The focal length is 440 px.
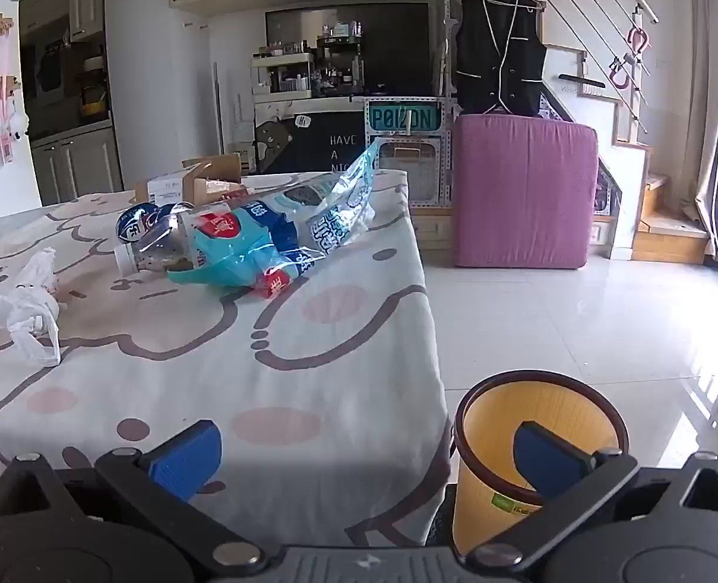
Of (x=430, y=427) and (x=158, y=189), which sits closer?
(x=430, y=427)

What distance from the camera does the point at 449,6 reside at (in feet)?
5.853

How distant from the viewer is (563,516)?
0.221ft

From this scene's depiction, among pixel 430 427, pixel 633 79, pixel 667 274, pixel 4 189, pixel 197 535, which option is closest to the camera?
pixel 197 535

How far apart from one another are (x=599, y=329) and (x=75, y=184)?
2.984m

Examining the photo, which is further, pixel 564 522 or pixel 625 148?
pixel 625 148

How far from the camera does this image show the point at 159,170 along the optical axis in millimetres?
2267

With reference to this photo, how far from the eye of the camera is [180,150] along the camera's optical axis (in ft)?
7.252

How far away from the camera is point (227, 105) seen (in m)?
2.479

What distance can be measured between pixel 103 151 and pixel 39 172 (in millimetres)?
585

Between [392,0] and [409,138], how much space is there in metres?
0.933

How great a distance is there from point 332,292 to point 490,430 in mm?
428

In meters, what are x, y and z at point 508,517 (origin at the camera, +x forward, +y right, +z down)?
(0.476, 0.186, 0.278)

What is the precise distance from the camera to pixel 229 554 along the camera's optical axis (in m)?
0.060

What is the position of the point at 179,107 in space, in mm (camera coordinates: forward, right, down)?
(2132, -978, -1017)

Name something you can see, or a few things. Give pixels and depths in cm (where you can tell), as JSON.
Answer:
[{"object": "crumpled white plastic bag", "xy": [27, 304], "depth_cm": 27.9}, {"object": "orange waste bin", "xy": [544, 418]}, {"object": "blue label", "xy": [244, 252], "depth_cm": 34.3}, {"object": "blue-and-clear plastic bag", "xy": [321, 209]}, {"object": "table", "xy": [190, 364], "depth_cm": 27.8}, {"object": "open cardboard box", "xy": [190, 186], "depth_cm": 50.7}]

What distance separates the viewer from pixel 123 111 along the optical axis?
2113 mm

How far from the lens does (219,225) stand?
1.184 feet
